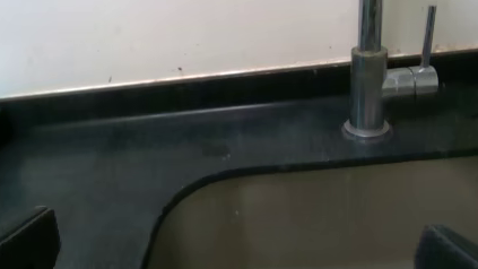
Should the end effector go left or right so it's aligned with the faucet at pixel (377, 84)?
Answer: right
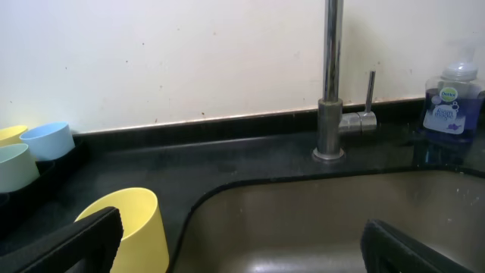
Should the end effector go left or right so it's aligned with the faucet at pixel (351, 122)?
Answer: right
